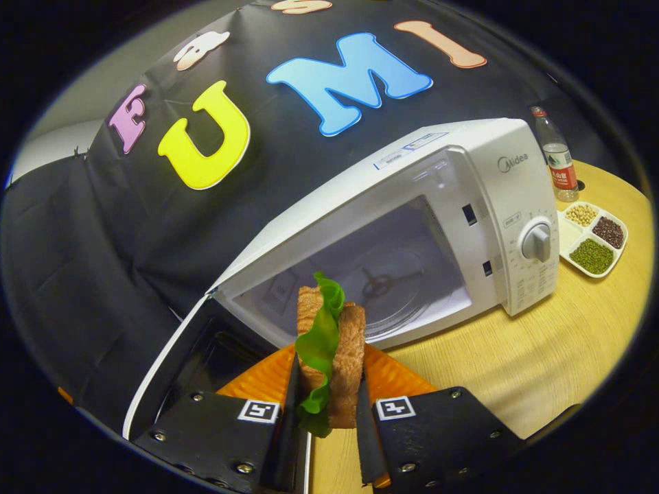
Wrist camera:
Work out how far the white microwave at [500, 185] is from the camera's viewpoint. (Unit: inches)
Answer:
Approximately 4.6 inches.
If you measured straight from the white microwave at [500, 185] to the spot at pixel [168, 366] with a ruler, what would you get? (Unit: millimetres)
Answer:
~312 millimetres
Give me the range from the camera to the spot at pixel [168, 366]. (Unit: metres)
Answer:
Somewhere near 0.127 metres.
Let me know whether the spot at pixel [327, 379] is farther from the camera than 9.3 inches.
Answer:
no
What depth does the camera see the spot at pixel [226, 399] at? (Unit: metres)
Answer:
Around 0.059 metres.
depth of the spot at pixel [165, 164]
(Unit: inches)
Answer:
I'd estimate 19.6 inches.
